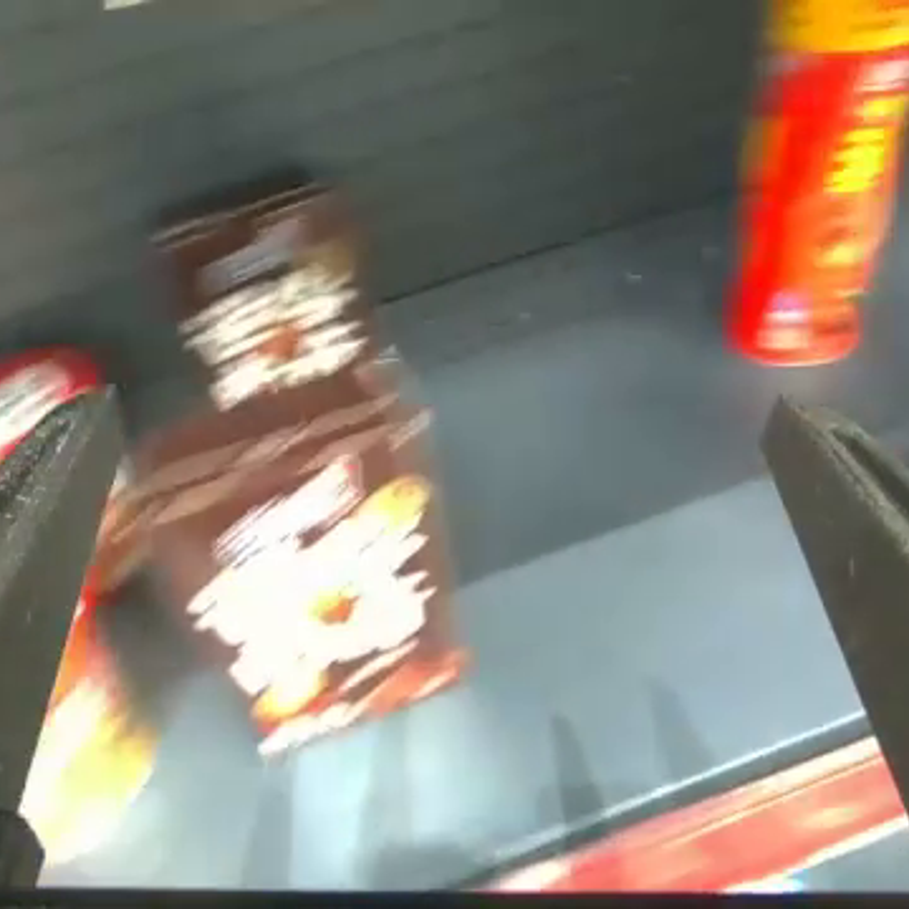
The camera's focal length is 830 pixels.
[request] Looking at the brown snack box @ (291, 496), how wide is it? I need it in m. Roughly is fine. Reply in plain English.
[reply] I'd say 0.09m.
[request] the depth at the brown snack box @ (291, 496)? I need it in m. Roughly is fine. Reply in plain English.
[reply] Its depth is about 0.25m.
